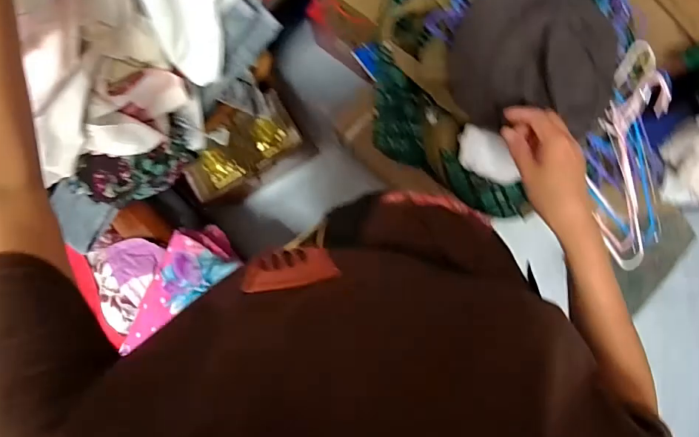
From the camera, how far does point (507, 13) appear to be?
1.636 ft

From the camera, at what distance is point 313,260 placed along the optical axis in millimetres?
333

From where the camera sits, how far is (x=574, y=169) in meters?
0.40

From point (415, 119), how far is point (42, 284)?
0.51 meters

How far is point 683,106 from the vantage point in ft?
2.00

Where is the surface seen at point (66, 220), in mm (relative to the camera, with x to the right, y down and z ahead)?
(-511, 20, 712)

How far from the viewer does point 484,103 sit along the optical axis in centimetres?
54.3

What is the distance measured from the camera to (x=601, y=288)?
378 mm

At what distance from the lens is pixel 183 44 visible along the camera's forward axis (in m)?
0.62

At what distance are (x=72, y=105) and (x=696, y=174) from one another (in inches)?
36.11

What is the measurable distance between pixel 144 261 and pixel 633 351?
95.8 cm

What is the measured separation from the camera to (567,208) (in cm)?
39.9

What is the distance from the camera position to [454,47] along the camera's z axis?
1.786ft

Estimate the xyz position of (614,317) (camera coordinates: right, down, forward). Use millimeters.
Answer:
(247, 101, 371)

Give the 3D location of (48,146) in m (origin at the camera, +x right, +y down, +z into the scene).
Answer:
(-0.436, -0.087, 0.547)
